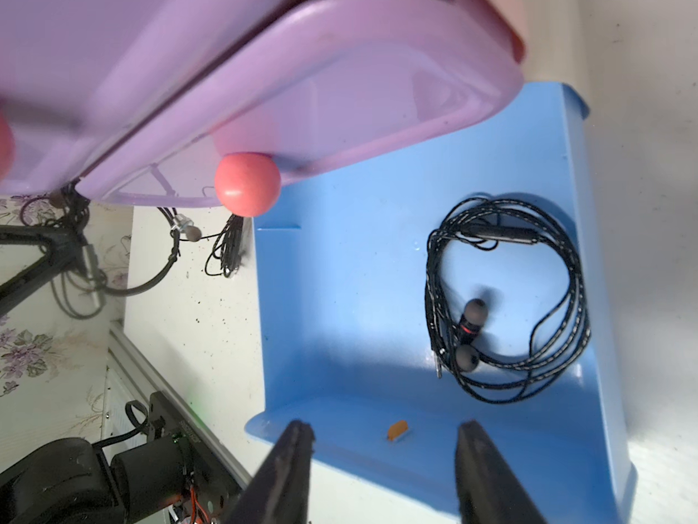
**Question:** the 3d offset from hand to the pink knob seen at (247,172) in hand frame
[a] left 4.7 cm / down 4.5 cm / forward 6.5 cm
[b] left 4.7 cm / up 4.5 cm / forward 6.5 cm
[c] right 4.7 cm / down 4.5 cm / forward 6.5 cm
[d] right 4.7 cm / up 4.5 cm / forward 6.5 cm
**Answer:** b

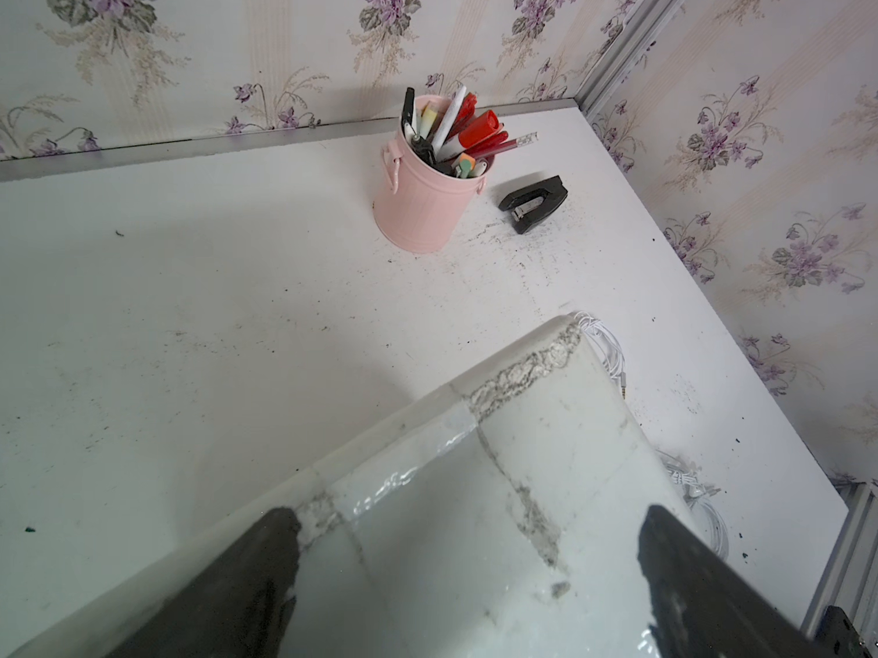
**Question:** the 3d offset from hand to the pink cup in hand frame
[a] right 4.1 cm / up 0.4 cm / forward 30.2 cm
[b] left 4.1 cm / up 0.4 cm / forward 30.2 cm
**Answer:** b

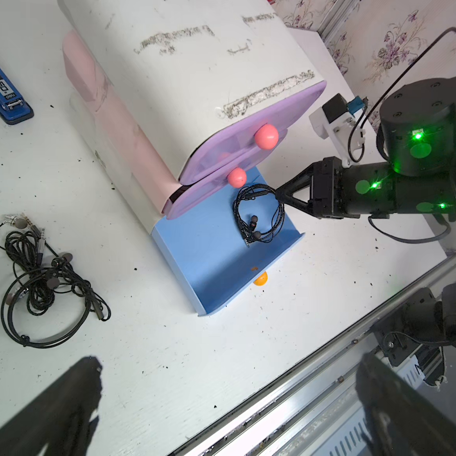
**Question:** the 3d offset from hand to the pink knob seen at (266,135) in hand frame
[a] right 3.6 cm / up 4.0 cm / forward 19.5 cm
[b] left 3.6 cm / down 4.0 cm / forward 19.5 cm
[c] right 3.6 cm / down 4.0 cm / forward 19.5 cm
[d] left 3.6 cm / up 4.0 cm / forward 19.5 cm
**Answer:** a

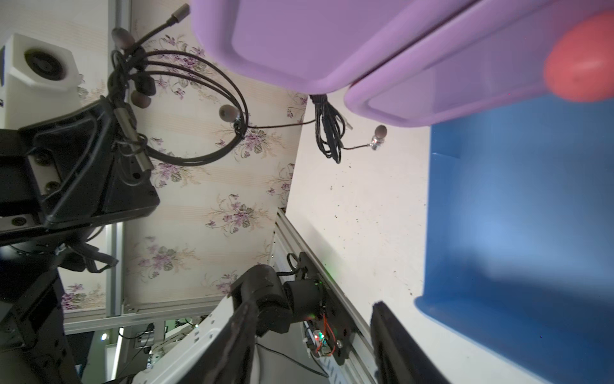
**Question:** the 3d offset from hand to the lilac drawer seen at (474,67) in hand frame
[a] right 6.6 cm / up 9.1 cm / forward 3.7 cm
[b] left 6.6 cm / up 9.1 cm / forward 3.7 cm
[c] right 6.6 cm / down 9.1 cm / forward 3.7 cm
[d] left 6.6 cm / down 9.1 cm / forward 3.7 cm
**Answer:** a

